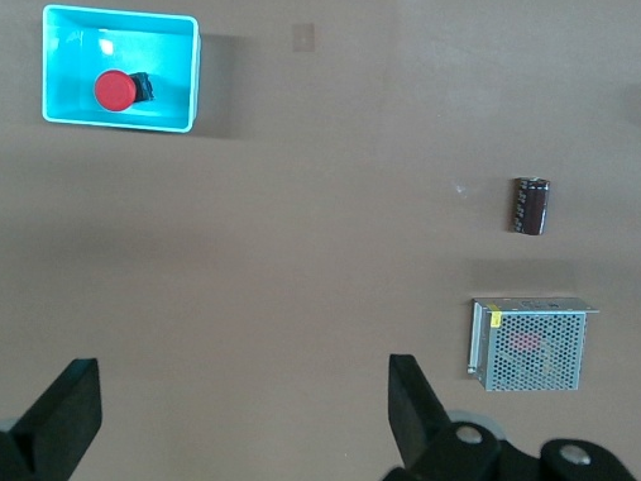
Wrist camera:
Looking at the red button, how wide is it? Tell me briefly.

Maybe 3.9 cm.

